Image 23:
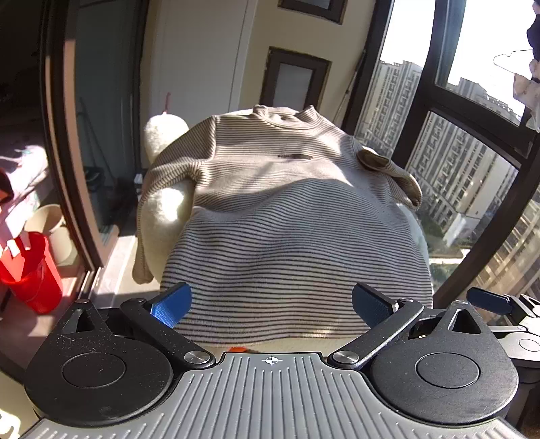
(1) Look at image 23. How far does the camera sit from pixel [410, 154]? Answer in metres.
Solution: Around 1.183 m
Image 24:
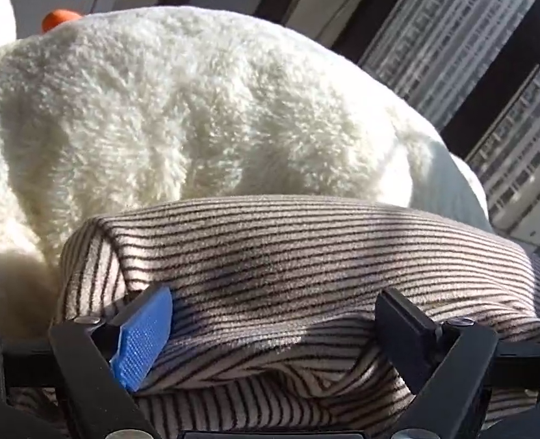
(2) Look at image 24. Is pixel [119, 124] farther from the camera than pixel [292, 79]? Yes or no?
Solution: No
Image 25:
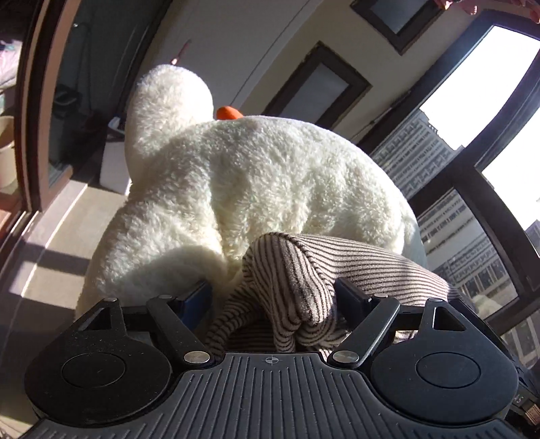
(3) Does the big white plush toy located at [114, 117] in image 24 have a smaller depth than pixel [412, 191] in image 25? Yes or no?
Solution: Yes
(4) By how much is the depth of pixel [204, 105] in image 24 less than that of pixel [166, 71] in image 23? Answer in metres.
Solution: 1.164 m
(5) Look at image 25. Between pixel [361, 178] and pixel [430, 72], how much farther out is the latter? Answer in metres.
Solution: Around 0.980 m
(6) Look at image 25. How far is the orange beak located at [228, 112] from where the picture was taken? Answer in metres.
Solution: Around 0.398 m
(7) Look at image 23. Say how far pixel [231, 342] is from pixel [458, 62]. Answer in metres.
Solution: Around 1.373 m
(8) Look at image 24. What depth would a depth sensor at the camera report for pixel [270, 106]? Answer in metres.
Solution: Around 0.251 m
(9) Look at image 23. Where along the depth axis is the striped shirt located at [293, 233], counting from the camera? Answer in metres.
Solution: Around 0.238 m
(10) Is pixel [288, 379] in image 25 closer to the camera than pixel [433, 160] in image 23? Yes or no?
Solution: Yes
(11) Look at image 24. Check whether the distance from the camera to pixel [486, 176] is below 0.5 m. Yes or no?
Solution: No
